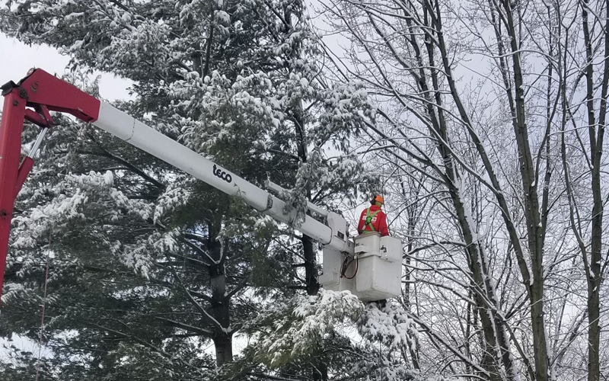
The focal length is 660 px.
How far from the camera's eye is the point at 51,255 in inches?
416

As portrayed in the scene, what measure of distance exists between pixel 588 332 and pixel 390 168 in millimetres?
4685

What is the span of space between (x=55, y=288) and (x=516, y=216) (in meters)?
8.90

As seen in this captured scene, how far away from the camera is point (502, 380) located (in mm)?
10664

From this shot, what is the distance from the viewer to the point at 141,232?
11.7 metres

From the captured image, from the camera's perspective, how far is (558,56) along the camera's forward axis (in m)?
10.4

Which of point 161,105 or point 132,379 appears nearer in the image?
point 132,379

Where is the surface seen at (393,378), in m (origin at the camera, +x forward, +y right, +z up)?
(10.56, 1.44, -3.02)

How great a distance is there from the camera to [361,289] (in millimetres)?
9148

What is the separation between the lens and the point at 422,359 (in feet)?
49.5

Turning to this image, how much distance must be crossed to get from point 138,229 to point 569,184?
714 cm

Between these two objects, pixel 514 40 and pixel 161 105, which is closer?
pixel 514 40

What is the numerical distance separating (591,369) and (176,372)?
6.45 m

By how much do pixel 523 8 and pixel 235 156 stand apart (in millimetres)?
5284

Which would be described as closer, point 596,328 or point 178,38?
point 596,328

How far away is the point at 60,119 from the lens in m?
10.5

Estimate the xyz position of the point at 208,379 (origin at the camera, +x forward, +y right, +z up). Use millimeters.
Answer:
(10648, -1562, -3069)

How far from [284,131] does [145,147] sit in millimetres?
5276

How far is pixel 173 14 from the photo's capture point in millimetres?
13219

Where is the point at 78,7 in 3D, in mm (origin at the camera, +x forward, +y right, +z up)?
(10828, -3724, 3020)

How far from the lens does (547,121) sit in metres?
10.6
